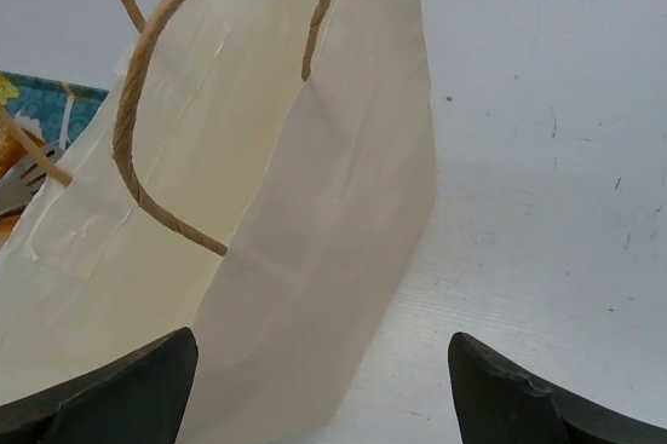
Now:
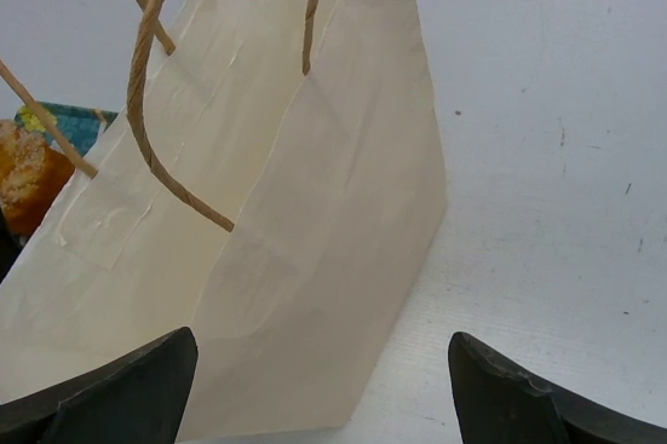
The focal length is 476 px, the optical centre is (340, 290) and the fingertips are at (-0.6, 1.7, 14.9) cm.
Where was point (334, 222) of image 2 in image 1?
[329, 229]
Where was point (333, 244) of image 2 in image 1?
[327, 253]
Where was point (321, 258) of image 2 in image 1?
[314, 268]
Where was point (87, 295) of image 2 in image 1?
[62, 311]
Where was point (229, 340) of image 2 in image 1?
[220, 367]
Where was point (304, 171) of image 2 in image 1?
[300, 182]
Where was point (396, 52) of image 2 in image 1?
[397, 46]
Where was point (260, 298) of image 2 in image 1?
[252, 319]
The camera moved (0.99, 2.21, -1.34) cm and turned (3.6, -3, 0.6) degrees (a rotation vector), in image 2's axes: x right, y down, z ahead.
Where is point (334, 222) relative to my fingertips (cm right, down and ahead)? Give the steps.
Same point in image 1: (329, 229)
Lens distortion: small
Without the rotation = (329, 229) rotated by (-3.6, 3, -0.6) degrees = (353, 259)
Shift in y = 259 − 222 = 37 px
Pixels from centre = 259 − 290 = -31 px
Depth = (focal length × move down − pixels from centre × move ahead) / shift = (476 × 2.21 − (-31) × (-1.34)) / 37 = (1051.96 − 41.54) / 37 = 1010.42 / 37 = 27.3 cm
Right of the camera = (x − centre x) × depth / focal length = (334 − 340) × 27.3 / 476 = -0.3 cm
Down from the camera = (y − centre y) × depth / focal length = (222 − 290) × 27.3 / 476 = -3.9 cm
From the fingertips = (right, down, depth) − fingertips = (-0.3, -3.9, 27.3) − (-0.6, 1.7, 14.9) = (0.3, -5.6, 12.4) cm
Between the fingers? no
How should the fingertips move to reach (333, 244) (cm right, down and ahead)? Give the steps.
Same point in image 1: (327, 253)
Lens distortion: small
Without the rotation = (327, 253) rotated by (-3.6, 3, -0.6) degrees = (352, 283)
Shift in y = 283 − 244 = 39 px
Pixels from centre = 283 − 290 = -7 px
Depth = (focal length × move down − pixels from centre × move ahead) / shift = (476 × 2.21 − (-7) × (-1.34)) / 39 = (1051.96 − 9.38) / 39 = 1042.58 / 39 = 26.7 cm
Right of the camera = (x − centre x) × depth / focal length = (333 − 340) × 26.7 / 476 = -0.4 cm
Down from the camera = (y − centre y) × depth / focal length = (244 − 290) × 26.7 / 476 = -2.6 cm
From the fingertips = (right, down, depth) − fingertips = (-0.4, -2.6, 26.7) − (-0.6, 1.7, 14.9) = (0.2, -4.3, 11.8) cm
Between the fingers? no
